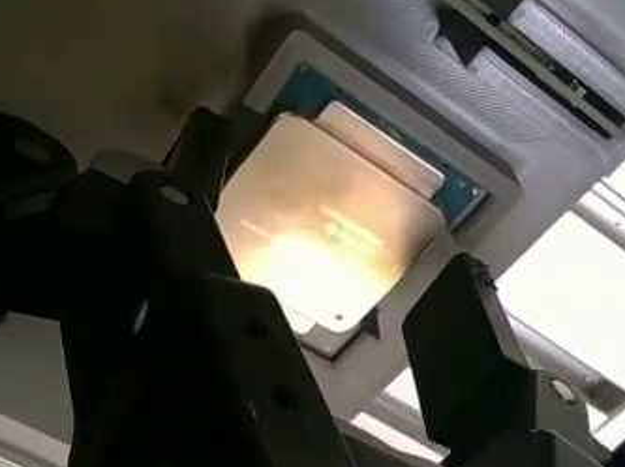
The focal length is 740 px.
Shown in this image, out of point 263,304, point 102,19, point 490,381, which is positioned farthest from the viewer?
point 102,19

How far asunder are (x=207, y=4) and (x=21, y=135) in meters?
0.05

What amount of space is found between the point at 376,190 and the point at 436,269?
0.03m

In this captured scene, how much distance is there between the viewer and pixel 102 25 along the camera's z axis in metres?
0.14

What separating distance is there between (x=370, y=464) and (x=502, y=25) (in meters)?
0.08

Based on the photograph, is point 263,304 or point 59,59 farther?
point 59,59

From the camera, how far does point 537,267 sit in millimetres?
183

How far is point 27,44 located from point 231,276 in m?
0.08

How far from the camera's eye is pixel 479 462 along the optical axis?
104 millimetres

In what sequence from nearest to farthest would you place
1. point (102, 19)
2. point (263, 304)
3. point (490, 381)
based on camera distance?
point (263, 304) < point (490, 381) < point (102, 19)

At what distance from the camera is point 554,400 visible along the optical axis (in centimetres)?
11.4

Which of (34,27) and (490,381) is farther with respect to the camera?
(34,27)

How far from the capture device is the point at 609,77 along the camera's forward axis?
0.13 metres

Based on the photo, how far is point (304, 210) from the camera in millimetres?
149

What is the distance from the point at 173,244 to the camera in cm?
9.9

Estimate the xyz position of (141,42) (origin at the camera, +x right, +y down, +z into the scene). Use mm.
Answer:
(-34, -38, 146)

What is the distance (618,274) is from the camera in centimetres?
18.5

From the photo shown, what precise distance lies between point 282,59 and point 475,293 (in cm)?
5.6

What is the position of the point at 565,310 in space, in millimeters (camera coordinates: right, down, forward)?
(65, 20, 190)

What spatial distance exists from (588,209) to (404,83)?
58 millimetres

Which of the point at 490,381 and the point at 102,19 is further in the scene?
the point at 102,19

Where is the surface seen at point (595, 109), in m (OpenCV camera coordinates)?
(0.050, -0.022, 0.132)

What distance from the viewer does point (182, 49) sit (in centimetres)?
14.7
